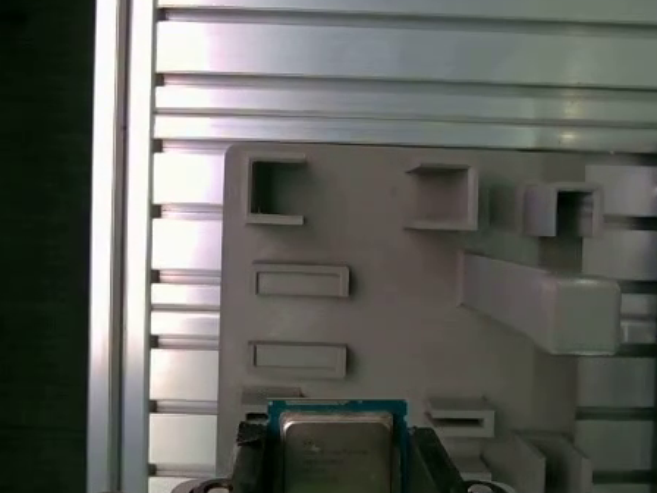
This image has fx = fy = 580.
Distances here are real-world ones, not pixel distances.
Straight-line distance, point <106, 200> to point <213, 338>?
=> 106 millimetres
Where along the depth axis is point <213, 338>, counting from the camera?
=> 355 millimetres
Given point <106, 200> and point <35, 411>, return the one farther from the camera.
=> Point <35, 411>
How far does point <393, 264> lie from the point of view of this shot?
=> 351 millimetres
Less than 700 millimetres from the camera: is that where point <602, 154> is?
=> Yep
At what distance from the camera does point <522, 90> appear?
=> 357 millimetres
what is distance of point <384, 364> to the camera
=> 355 millimetres
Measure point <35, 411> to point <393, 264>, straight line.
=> 1109 millimetres
